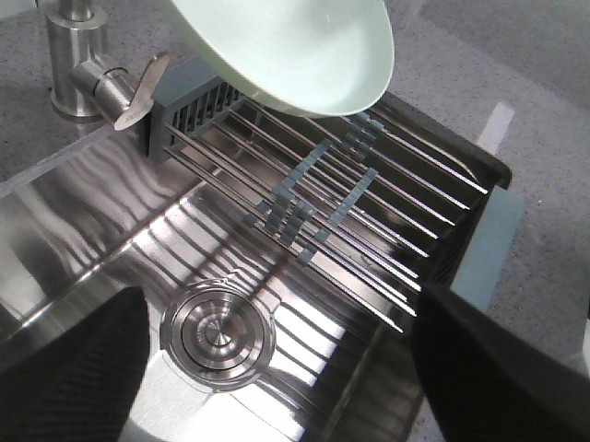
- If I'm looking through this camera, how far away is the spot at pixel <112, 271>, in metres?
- 0.546 m
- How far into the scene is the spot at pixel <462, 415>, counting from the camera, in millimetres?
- 93 mm
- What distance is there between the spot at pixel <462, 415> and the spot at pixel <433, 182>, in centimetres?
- 49.2 cm
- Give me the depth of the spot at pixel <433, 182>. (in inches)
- 21.9 in
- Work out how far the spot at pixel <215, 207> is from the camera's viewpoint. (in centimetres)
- 62.9 cm
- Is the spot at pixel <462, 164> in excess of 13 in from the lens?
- yes
